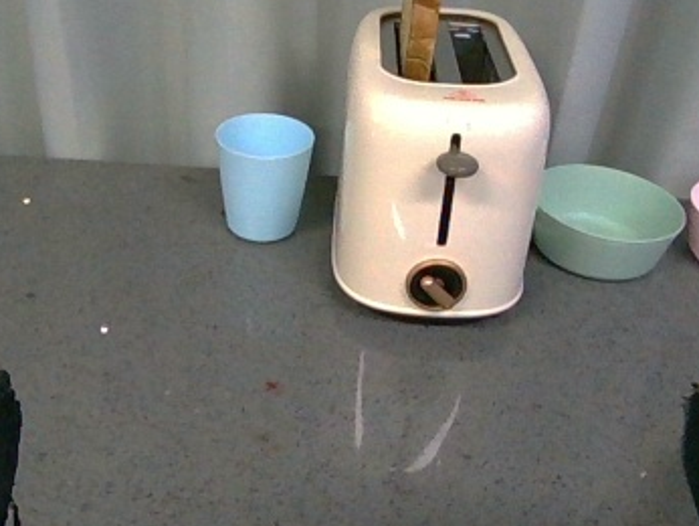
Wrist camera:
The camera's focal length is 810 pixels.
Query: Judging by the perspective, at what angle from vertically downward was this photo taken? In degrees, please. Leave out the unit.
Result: 57
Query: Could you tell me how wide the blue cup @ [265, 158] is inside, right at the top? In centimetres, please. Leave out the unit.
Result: 7
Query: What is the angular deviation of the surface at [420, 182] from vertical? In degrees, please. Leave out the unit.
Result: 1
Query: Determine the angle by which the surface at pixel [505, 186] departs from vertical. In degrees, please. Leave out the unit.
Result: 0
